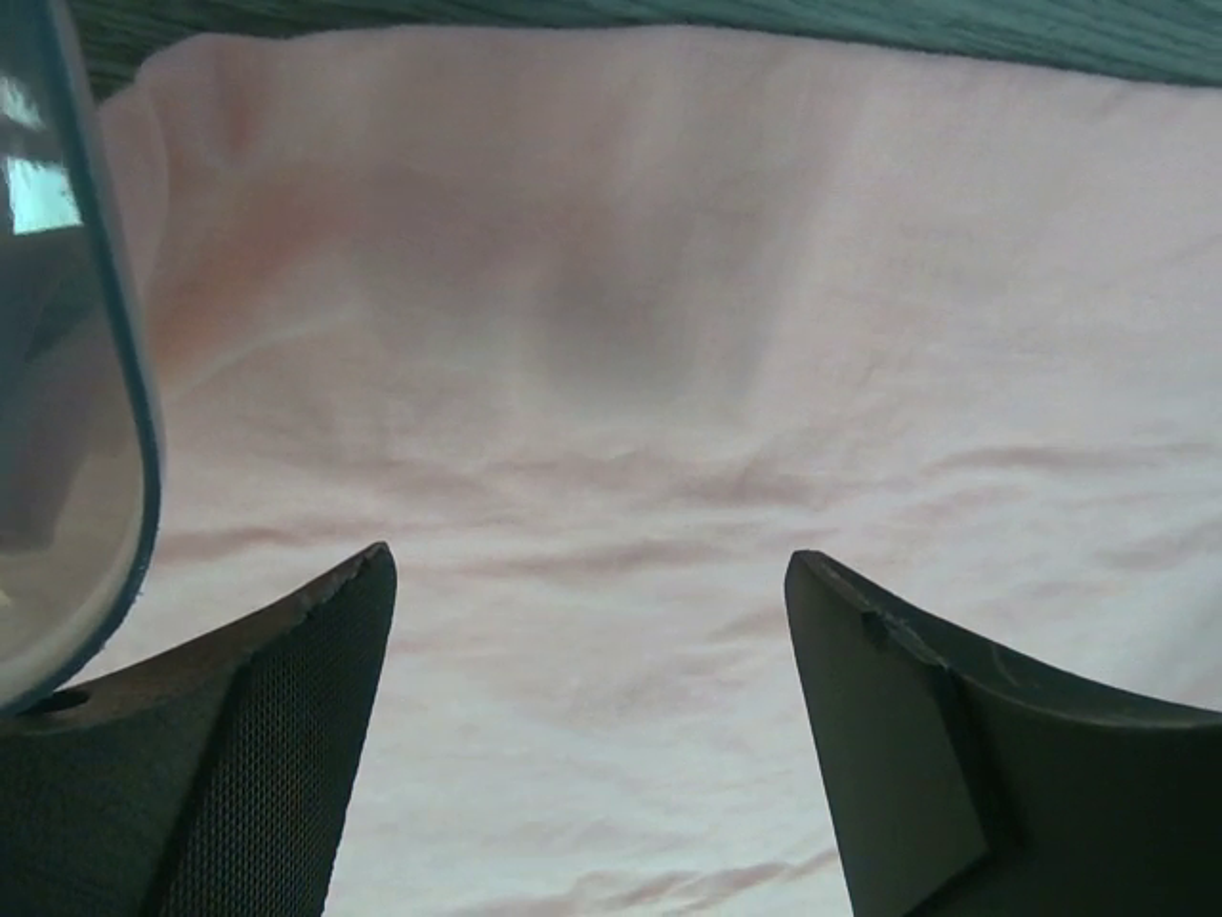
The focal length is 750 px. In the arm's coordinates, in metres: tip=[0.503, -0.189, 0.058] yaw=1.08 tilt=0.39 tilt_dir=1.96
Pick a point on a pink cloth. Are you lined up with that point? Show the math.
Pink cloth: pixel (608, 319)
Spot straight below the gripper: (555, 452)
Gap right in the picture: about 0.013 m
Gap up in the picture: about 0.033 m
Picture right, in the arm's axes = (cos(yaw), sin(yaw)) = (cos(1.08), sin(1.08)) = (0.471, 0.882)
Picture up, in the arm's axes = (-sin(yaw), cos(yaw)) = (-0.882, 0.471)
Move = gap right * picture right + gap up * picture up = 0.013 * (0.471, 0.882) + 0.033 * (-0.882, 0.471) = (-0.023, 0.027) m
New position = tip + move = (0.503, -0.189) + (-0.023, 0.027) = (0.480, -0.162) m
Length of the move = sqrt((-0.023)^2 + 0.027^2) = 0.035 m
Lined up (within 0.02 m)? 0.035 >= 0.02, so no
